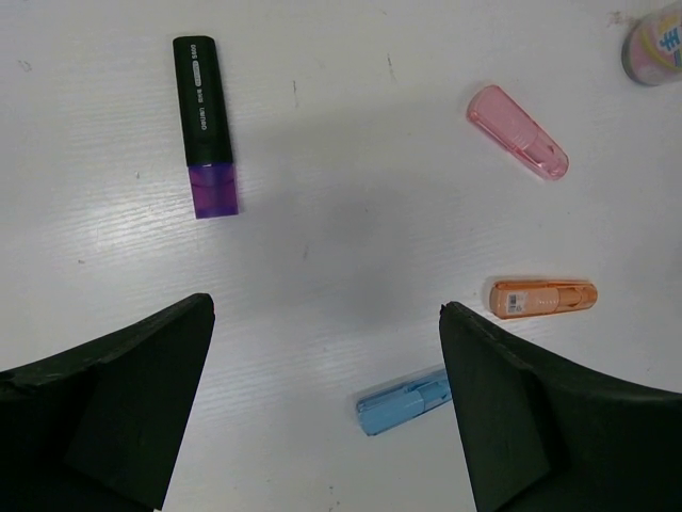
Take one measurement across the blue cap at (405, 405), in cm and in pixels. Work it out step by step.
True size ~ 2.5 cm
Opposite edges: (398, 385), (411, 418)
Size in pixels = sqrt((411 - 398)**2 + (418 - 385)**2) = 35 px
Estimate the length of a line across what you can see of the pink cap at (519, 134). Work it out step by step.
True size ~ 2.5 cm
Opposite edges: (507, 150), (532, 120)
Size in pixels = sqrt((532 - 507)**2 + (150 - 120)**2) = 39 px
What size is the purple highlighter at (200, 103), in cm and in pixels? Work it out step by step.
True size ~ 10.3 cm
Opposite edges: (190, 36), (218, 216)
Size in pixels = sqrt((218 - 190)**2 + (216 - 36)**2) = 182 px
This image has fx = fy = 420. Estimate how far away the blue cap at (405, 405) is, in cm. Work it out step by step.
Depth = focal length * true size / size in pixels = 420 * 2.5 / 35 = 30.0 cm
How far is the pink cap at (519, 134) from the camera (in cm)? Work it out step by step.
Depth = focal length * true size / size in pixels = 420 * 2.5 / 39 = 26.9 cm
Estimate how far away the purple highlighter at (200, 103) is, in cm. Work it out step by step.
Depth = focal length * true size / size in pixels = 420 * 10.3 / 182 = 23.8 cm
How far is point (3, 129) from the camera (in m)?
0.240
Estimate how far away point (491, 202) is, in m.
0.298
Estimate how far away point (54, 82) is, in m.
0.240
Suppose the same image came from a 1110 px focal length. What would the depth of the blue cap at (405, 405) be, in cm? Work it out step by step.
Depth = focal length * true size / size in pixels = 1110 * 2.5 / 35 = 79.3 cm
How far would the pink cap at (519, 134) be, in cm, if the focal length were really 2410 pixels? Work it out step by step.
Depth = focal length * true size / size in pixels = 2410 * 2.5 / 39 = 154.5 cm
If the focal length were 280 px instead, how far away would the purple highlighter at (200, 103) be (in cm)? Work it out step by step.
Depth = focal length * true size / size in pixels = 280 * 10.3 / 182 = 15.8 cm
